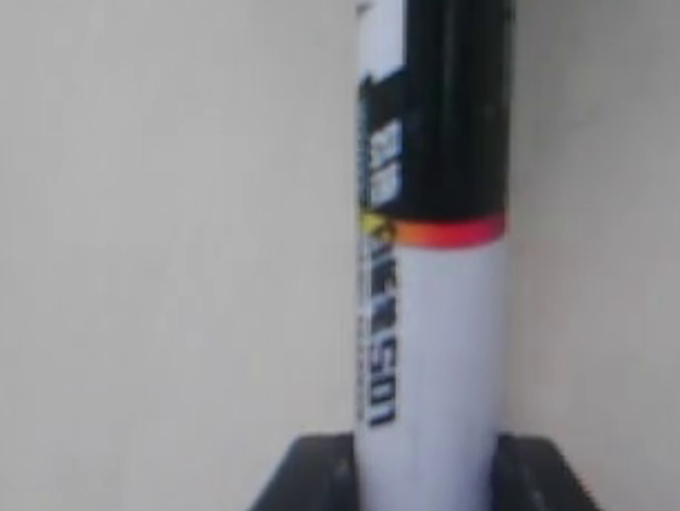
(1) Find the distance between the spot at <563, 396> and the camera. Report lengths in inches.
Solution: 4.7 in.
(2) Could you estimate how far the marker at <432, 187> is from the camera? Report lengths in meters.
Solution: 0.094 m.
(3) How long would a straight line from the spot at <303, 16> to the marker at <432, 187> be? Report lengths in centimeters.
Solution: 4.6 cm.
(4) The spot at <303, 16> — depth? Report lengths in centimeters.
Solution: 13.2 cm.
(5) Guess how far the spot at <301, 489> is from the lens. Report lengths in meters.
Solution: 0.101 m.
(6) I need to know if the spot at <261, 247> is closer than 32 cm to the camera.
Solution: Yes.
